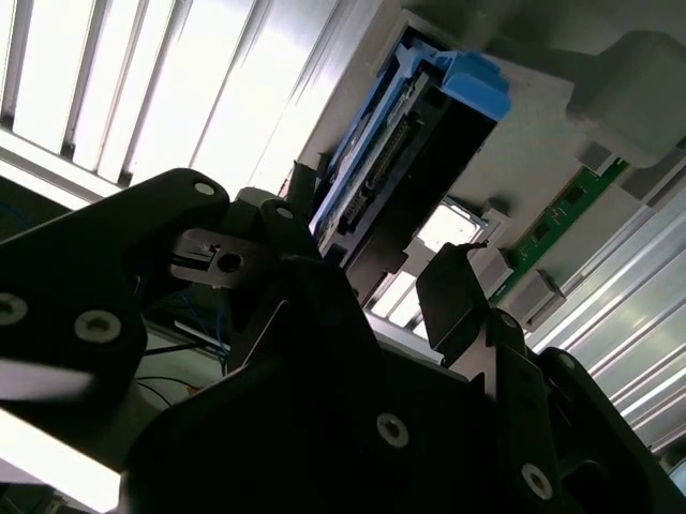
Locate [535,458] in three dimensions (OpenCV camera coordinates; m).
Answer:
(0.033, 0.034, 0.071)

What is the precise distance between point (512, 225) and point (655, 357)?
0.606 ft

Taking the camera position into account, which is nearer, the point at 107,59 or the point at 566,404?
the point at 566,404

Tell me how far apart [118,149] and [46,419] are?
0.862 feet

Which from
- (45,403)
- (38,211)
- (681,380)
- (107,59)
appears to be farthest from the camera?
(38,211)

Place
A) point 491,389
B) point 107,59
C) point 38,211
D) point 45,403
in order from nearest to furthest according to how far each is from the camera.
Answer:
1. point 45,403
2. point 491,389
3. point 107,59
4. point 38,211

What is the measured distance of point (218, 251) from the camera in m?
0.102

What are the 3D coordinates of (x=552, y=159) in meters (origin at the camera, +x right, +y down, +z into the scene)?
(0.129, -0.058, 0.258)

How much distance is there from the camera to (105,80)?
0.839 ft

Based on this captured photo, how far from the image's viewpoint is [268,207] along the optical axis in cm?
11.3

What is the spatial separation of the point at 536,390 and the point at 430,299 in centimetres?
6.3

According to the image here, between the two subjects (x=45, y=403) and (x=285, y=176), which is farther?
(x=285, y=176)

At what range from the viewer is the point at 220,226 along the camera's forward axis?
0.103m

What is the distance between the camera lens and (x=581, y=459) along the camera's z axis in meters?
0.093

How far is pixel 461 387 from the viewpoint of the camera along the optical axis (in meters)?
0.091

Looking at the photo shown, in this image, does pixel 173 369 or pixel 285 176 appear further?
pixel 173 369

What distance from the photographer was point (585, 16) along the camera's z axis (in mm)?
220

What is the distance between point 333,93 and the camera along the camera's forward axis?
0.250 metres

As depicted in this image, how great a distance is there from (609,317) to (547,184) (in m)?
0.134

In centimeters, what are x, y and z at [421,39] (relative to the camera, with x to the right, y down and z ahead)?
(3.8, -10.2, 19.9)

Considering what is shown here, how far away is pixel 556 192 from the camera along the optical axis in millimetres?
268

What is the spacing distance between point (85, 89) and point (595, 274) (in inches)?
14.35
